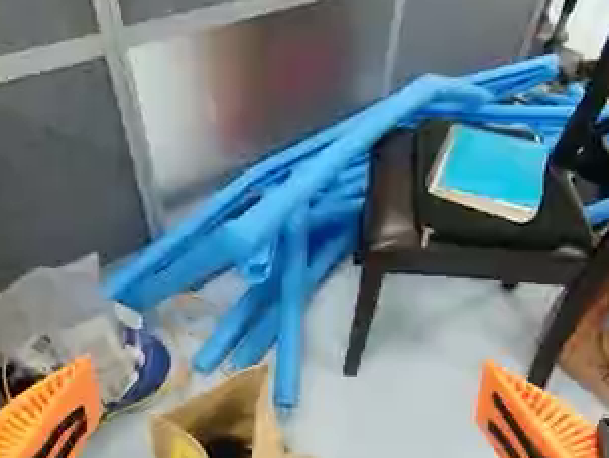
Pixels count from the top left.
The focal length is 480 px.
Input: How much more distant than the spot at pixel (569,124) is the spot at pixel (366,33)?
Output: About 36.8cm further away.
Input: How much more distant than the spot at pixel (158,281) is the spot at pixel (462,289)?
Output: About 20.2cm further away.
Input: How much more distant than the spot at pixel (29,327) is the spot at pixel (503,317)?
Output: About 38.4cm further away.
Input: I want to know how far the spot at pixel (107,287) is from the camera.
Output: Depth: 109.4cm.
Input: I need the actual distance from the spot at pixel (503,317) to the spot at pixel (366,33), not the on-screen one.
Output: Close to 87.8cm.
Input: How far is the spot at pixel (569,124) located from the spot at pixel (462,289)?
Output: Straight line: 52.0cm.
